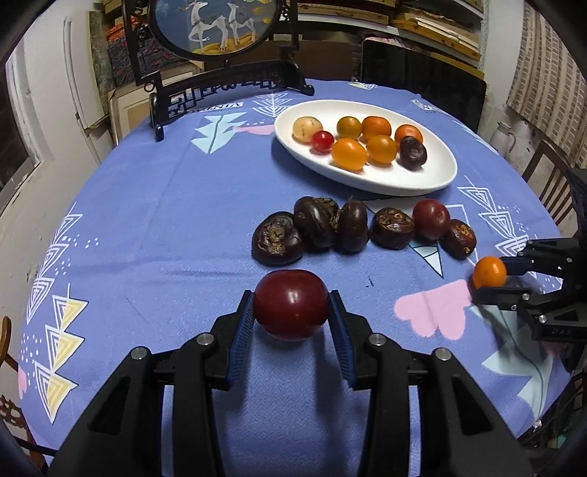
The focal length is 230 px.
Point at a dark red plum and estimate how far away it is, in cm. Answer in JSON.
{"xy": [291, 304], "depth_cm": 9.8}
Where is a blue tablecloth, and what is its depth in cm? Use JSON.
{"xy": [146, 219], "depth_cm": 20.5}
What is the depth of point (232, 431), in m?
0.09
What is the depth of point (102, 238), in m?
0.19
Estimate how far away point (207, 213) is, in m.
0.21
